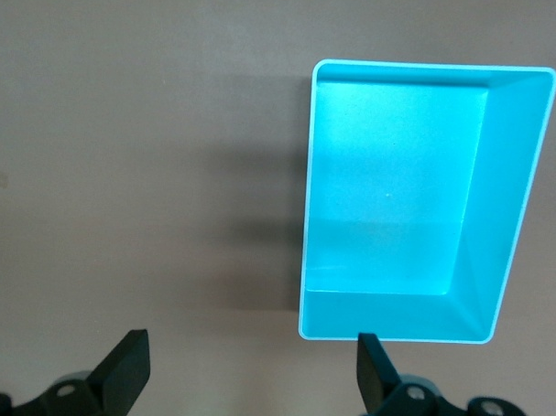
Question: alignment move for the blue box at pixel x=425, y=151, in centimetres?
Answer: right by 20.7, then up by 10.5

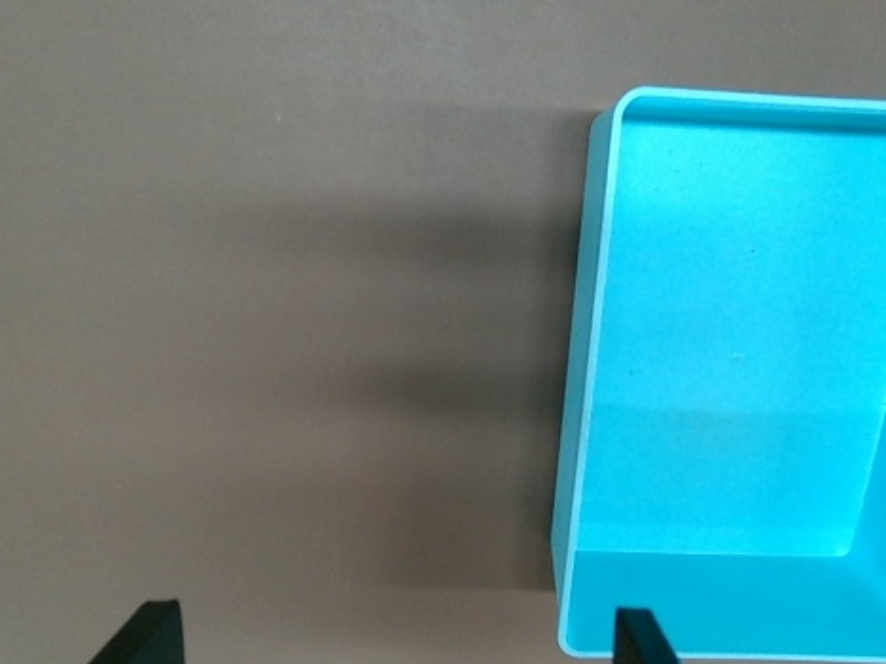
Question: alignment move for the blue box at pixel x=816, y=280, in centimetres?
Answer: right by 24.9, then up by 7.4

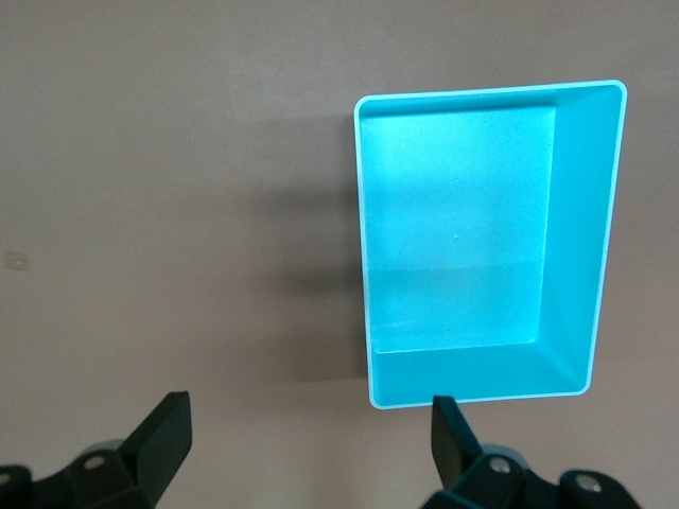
Question: alignment move for the blue box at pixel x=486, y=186, in centimetres?
Answer: right by 18.3, then up by 10.5

